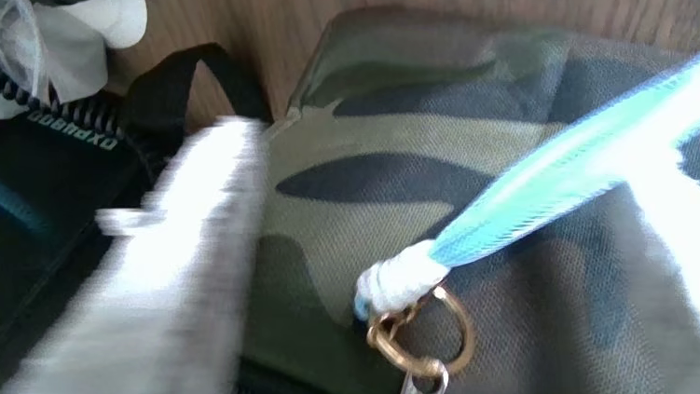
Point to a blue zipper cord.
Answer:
(582, 163)

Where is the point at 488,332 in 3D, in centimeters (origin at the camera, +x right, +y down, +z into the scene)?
(3.6, 3.5, 15.3)

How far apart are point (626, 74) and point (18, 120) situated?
1.279 feet

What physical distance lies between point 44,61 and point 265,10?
0.490 ft

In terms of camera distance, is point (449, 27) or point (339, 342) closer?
point (339, 342)

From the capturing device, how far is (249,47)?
32.3cm

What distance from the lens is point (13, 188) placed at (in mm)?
389

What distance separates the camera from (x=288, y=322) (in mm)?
159

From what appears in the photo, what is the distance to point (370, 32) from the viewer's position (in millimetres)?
242

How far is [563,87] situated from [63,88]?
292 mm

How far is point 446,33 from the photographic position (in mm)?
229

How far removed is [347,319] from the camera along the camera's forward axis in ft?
0.52

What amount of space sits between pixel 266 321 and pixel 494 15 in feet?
0.49

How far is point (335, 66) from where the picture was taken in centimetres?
23.4

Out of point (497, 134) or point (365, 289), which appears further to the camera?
point (497, 134)

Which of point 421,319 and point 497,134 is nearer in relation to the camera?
point 421,319

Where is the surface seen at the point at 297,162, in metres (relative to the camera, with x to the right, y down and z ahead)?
(-0.016, -0.011, 0.191)

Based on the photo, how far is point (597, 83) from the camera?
200mm
